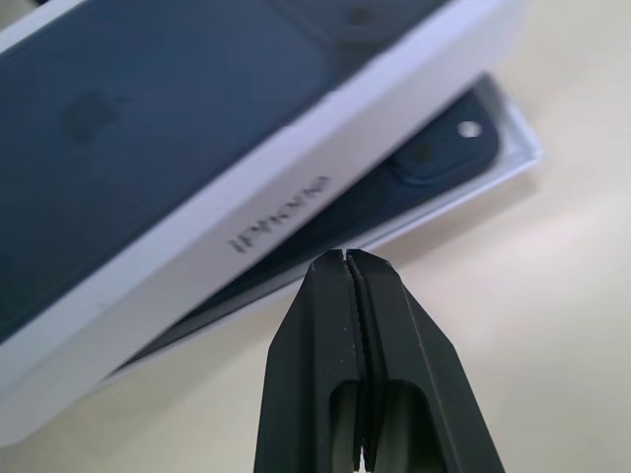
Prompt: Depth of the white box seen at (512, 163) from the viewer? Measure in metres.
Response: Approximately 0.131 m.

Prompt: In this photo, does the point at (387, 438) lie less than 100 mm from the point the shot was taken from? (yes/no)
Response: Yes.

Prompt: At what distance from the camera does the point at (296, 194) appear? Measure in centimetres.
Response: Approximately 9.9 cm.

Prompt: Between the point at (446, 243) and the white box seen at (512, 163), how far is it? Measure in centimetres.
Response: Approximately 3.5 cm.

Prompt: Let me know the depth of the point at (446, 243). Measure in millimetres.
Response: Approximately 142 mm.

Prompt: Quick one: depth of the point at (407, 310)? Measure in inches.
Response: Approximately 2.7 in.

